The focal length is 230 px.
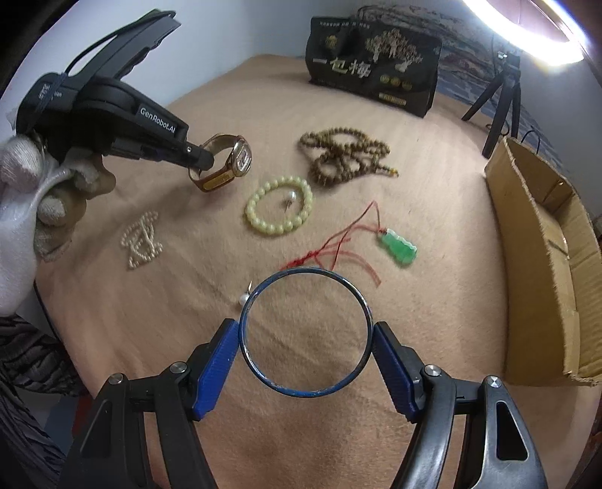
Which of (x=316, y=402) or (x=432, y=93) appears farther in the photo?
(x=432, y=93)

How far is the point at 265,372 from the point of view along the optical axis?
13.2 centimetres

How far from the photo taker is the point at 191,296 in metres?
0.159

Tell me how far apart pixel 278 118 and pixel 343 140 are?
10.4cm

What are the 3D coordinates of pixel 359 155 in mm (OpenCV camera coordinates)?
(60, -112, 223)

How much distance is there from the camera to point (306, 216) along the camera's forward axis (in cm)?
18.4

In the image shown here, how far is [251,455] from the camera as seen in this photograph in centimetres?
10.5

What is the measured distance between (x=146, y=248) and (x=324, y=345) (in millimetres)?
178

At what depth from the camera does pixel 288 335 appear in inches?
5.62

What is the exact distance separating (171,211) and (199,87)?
16.78 inches

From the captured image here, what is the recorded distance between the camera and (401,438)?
105mm

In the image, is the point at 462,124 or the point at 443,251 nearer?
the point at 443,251

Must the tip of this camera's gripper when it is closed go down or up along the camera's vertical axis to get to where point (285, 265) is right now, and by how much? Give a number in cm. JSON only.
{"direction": "up", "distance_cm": 3.3}

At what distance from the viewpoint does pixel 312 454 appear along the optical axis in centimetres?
10.5

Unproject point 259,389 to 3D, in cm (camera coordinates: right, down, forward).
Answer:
(-2.7, 8.0, 12.7)

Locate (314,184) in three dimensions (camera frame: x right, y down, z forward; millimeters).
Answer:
(11, -70, 204)

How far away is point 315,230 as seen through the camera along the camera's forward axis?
0.180 m

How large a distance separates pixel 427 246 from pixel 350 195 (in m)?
0.080

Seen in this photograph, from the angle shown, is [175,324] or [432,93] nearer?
[175,324]

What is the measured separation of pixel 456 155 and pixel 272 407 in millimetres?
341

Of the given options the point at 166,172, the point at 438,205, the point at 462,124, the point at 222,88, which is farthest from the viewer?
the point at 222,88

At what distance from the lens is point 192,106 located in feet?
1.080

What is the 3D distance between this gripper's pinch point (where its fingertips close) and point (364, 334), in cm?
4.1

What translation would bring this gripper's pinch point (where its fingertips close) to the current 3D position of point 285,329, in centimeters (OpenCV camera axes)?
(-1.2, 0.8, 1.6)

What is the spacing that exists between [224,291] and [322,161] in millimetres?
154

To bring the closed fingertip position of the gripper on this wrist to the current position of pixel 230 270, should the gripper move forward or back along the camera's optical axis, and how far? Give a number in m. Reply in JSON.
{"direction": "forward", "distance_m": 0.038}

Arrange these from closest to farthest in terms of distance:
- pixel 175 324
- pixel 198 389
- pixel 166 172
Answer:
pixel 198 389 → pixel 175 324 → pixel 166 172
